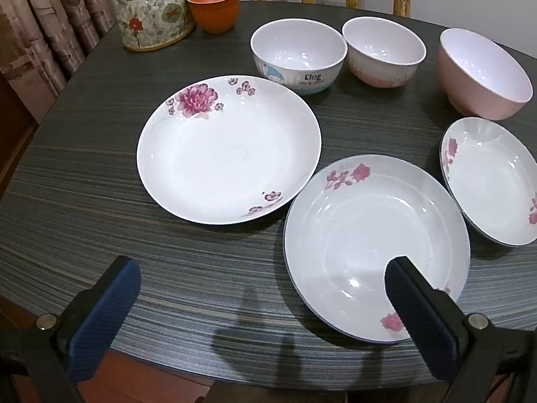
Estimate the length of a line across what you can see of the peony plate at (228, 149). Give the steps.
Real size ≈ 18.1 cm
Opposite edges: (136, 150), (321, 150)
Size in the image = 321 − 136 = 185 px
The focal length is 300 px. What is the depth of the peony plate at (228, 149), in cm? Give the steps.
Distance = focal length × real size / size in the image = 300 × 18.1 / 185 = 29.4 cm
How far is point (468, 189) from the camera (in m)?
0.27
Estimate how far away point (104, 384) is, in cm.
57.7
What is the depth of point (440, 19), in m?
0.59
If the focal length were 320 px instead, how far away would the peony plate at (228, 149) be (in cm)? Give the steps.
Distance = focal length × real size / size in the image = 320 × 18.1 / 185 = 31.3 cm
